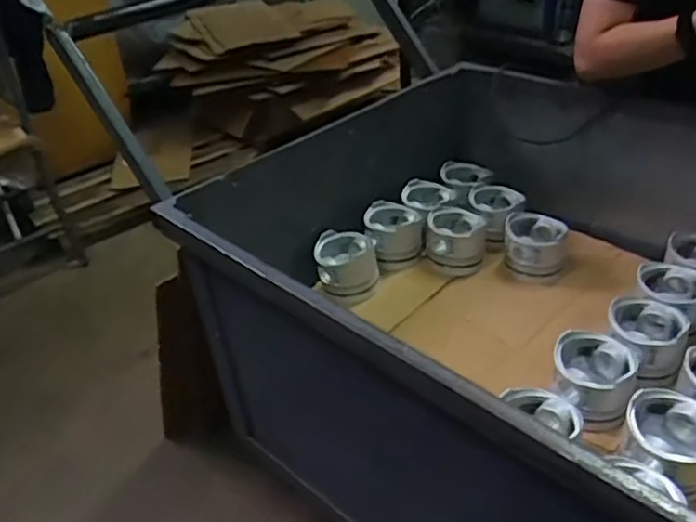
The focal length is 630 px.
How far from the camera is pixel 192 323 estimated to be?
108.5cm

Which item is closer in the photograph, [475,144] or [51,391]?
[475,144]

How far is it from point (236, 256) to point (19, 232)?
1712 millimetres

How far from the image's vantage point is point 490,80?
1.204 meters

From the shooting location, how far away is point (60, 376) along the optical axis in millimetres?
1543

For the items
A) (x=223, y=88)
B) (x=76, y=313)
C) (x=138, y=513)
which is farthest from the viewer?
(x=223, y=88)

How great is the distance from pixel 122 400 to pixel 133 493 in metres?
0.216

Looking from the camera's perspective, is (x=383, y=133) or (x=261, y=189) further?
(x=383, y=133)

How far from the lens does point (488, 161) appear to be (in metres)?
1.335

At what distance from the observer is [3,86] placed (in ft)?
5.704

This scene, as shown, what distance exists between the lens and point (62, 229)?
214.7cm

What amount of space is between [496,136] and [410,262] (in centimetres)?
30.9

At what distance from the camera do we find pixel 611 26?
991 millimetres

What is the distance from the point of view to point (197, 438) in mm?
1331

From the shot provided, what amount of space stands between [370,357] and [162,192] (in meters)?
0.489

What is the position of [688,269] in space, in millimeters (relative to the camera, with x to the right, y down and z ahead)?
(532, 14, 993)

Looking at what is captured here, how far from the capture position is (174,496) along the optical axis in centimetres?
140.7

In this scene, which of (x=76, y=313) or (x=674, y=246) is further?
(x=76, y=313)

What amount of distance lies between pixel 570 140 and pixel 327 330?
0.743 m

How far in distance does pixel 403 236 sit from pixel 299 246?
0.199 m

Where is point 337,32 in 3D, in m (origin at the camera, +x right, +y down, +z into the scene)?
(-0.038, -0.848, 2.350)

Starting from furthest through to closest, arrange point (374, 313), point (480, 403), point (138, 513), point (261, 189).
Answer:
point (138, 513)
point (374, 313)
point (261, 189)
point (480, 403)

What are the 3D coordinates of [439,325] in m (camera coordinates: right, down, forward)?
(0.153, 0.108, 1.063)
